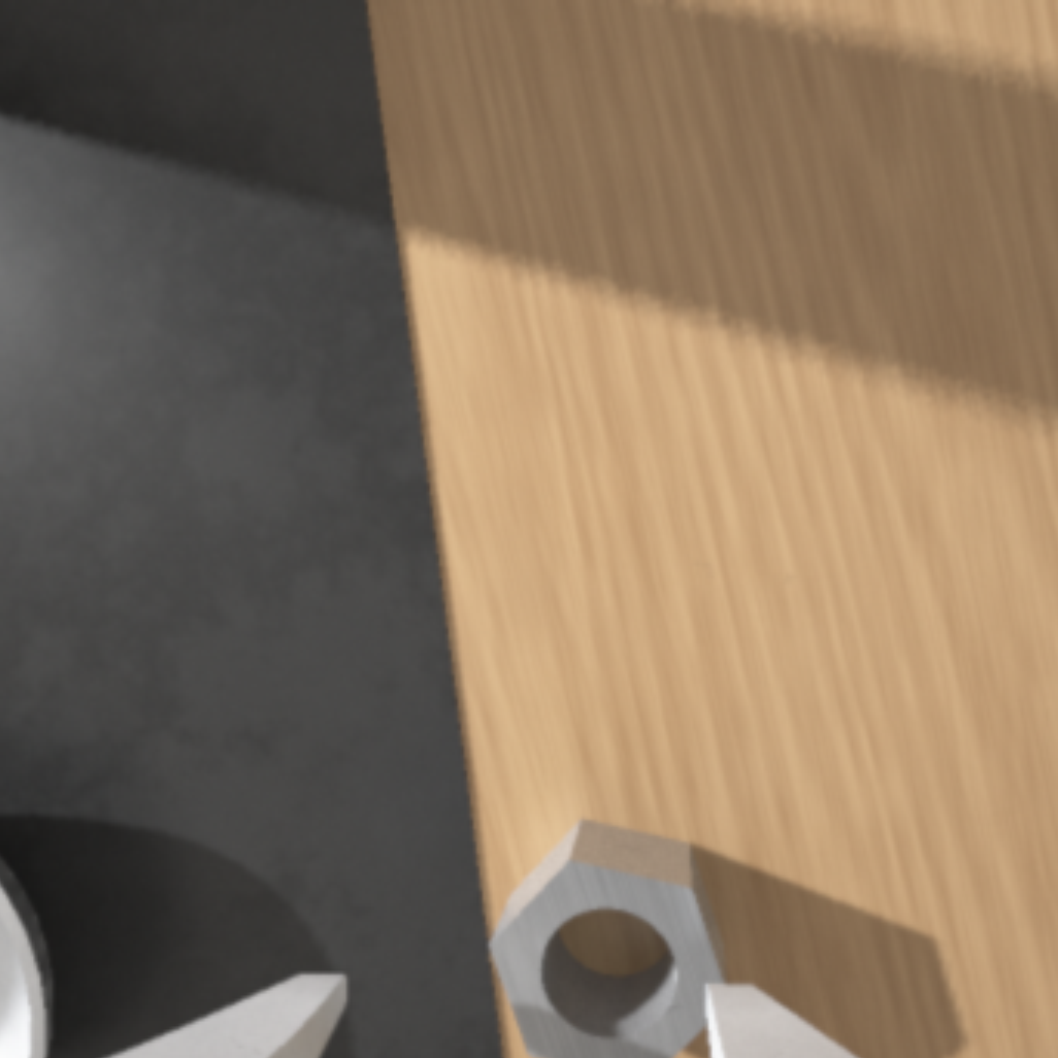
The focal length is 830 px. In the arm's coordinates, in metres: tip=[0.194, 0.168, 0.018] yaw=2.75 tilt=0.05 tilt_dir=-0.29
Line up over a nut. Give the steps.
Nut: pixel (586, 997)
Going straight down, the gripper lands at: (536, 957)
Gap right in the picture ≈ 0.008 m
Gap up in the picture ≈ -0.014 m
Picture right, in the arm's axes = (cos(yaw), sin(yaw)) = (cos(2.75), sin(2.75)) = (-0.924, 0.382)
Picture up, in the arm's axes = (-sin(yaw), cos(yaw)) = (-0.382, -0.924)
Move = gap right * picture right + gap up * picture up = 0.008 * (-0.924, 0.382) + (-0.014) * (-0.382, -0.924) = (-0.002, 0.016) m
New position = tip + move = (0.194, 0.168) + (-0.002, 0.016) = (0.192, 0.184) m
Distance to move = sqrt((-0.002)^2 + 0.016^2) = 0.016 m
Lined up before moving (within 0.02 m)? 0.016 < 0.02, so yes
